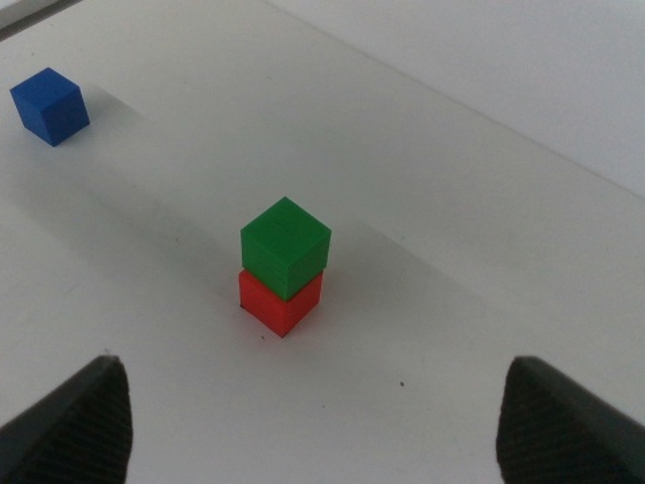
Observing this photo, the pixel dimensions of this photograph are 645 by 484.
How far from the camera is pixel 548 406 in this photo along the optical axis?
102 mm

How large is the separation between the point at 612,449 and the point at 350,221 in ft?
1.72

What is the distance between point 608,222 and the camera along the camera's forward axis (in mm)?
644

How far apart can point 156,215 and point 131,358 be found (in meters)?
0.15

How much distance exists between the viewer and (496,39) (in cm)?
64.7

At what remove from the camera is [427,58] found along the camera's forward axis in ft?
2.35

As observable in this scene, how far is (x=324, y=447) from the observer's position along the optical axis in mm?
462

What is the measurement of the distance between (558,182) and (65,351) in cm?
52.1

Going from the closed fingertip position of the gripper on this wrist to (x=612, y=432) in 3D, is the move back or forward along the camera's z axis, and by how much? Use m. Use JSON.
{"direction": "back", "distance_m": 0.029}

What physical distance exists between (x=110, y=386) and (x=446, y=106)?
26.73 inches

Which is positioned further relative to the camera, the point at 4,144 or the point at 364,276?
the point at 4,144

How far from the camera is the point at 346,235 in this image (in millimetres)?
594

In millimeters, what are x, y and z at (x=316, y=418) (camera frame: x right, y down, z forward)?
(-5, 138, 475)

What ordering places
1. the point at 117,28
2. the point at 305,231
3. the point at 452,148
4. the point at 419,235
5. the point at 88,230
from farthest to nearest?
the point at 117,28
the point at 452,148
the point at 419,235
the point at 88,230
the point at 305,231

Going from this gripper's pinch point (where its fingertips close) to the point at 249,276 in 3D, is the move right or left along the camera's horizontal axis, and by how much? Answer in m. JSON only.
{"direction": "left", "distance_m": 0.057}

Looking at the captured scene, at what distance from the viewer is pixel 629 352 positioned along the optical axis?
0.55m

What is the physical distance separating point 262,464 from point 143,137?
371 millimetres

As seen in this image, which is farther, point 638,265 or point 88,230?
point 638,265

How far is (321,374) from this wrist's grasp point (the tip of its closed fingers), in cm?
38.7

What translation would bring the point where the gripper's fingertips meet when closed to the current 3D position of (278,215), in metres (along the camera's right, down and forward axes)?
(-0.031, -0.053, 0.346)

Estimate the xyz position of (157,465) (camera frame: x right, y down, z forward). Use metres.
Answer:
(-0.121, 0.164, 0.438)

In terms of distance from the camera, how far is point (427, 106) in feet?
2.39

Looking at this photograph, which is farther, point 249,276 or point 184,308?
point 184,308

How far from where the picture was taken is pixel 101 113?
0.66 m

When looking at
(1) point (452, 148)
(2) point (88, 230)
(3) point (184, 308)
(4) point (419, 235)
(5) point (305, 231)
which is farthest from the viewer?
(1) point (452, 148)

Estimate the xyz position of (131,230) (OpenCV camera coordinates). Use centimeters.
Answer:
(-18.2, -1.1, 56.6)

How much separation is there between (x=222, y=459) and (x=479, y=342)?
0.787ft
